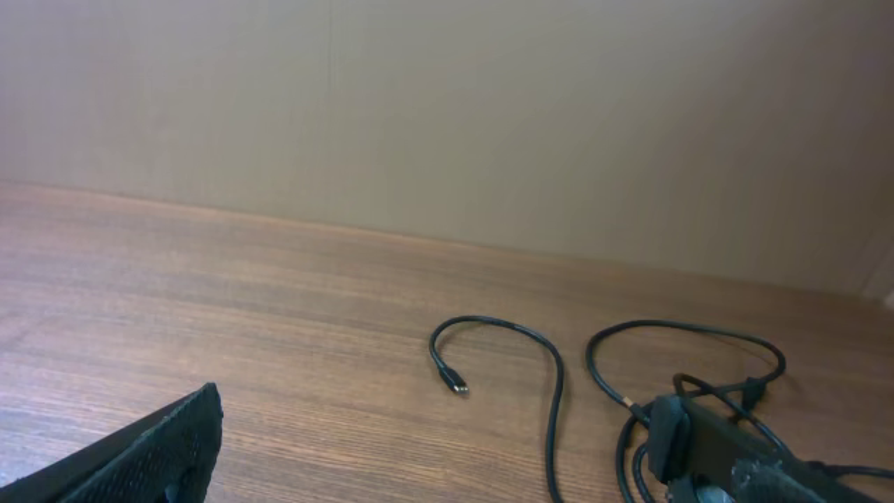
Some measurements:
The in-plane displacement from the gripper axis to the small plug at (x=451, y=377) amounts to 6 mm to the right and 182 mm down.
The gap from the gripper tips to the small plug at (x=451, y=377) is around 291 mm.
